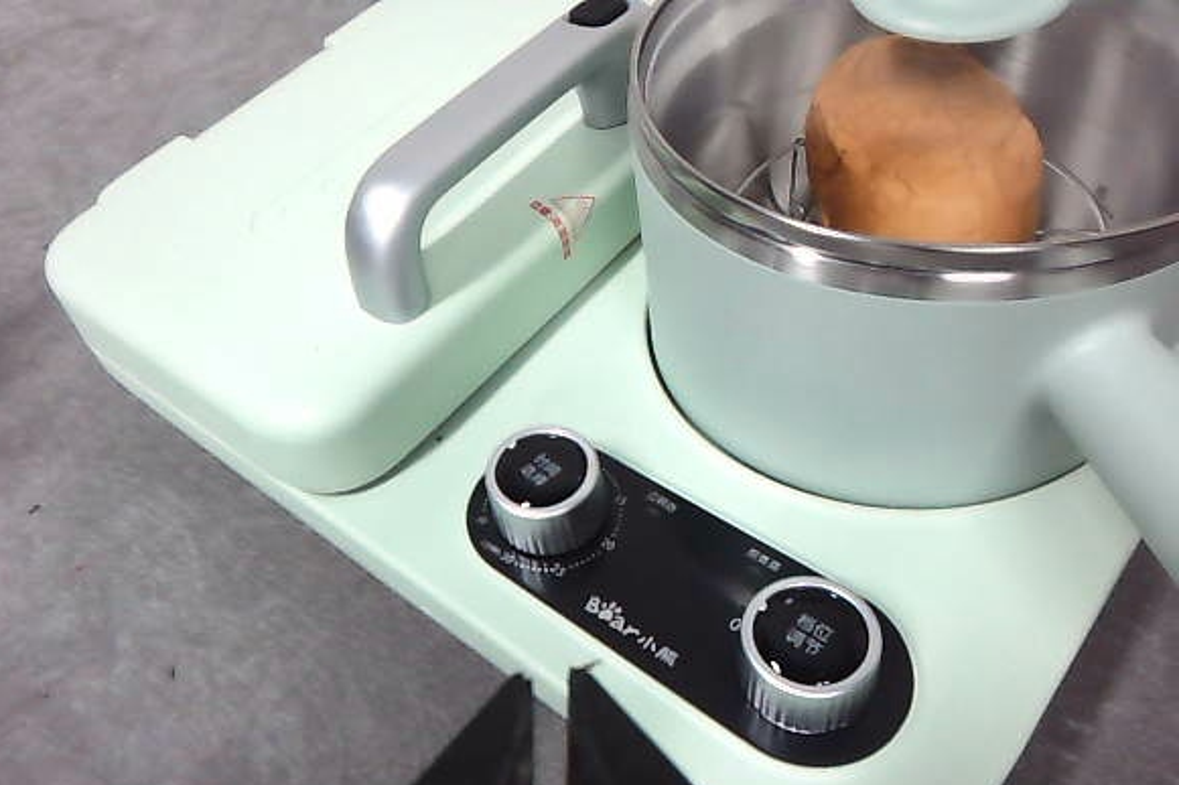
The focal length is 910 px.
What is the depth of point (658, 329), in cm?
27.8
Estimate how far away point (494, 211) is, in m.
0.30
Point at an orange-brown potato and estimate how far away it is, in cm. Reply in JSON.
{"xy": [920, 145], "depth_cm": 22.1}
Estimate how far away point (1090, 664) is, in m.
0.28
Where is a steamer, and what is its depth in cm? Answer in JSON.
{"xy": [855, 384], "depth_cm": 22.3}
